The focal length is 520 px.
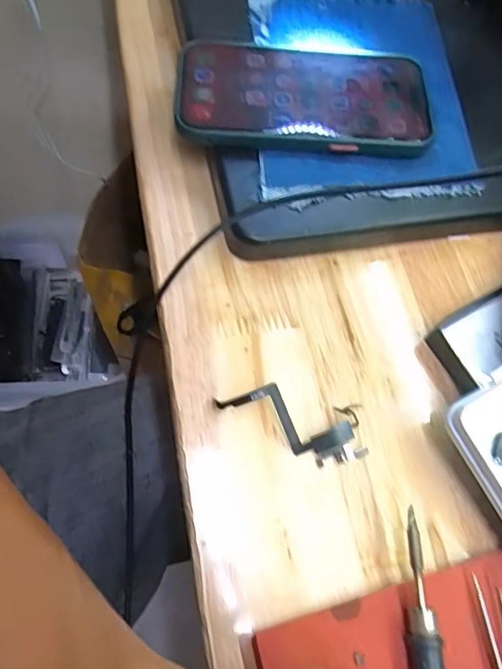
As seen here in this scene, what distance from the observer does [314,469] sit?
249mm

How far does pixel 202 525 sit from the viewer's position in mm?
234

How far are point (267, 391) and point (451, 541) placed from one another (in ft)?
0.37

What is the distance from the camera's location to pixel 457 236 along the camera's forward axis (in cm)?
31.1

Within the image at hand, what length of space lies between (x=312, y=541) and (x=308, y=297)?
0.411 ft

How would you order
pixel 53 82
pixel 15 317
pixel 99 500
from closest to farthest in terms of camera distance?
1. pixel 99 500
2. pixel 53 82
3. pixel 15 317

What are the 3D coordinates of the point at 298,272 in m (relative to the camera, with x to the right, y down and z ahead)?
(0.027, -0.035, 0.292)

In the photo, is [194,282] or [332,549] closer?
[332,549]

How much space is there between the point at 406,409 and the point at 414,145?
148 millimetres

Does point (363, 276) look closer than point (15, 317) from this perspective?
Yes

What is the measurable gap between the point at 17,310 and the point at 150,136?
0.63 m

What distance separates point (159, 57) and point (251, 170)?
5.09 inches

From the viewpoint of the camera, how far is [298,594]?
0.743 ft

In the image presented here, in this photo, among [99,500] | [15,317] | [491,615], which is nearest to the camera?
[491,615]

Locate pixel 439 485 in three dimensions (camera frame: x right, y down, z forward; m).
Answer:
(0.093, 0.075, 0.254)

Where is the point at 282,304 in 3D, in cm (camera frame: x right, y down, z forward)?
(1.7, -1.7, 28.3)

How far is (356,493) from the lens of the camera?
0.25m

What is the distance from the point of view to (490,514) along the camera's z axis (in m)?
0.25

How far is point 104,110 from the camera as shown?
85.9 centimetres

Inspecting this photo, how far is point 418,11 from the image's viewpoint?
0.34 meters

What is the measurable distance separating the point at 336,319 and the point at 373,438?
0.219ft

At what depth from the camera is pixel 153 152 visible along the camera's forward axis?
32.1 centimetres

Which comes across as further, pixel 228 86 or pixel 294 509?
pixel 228 86
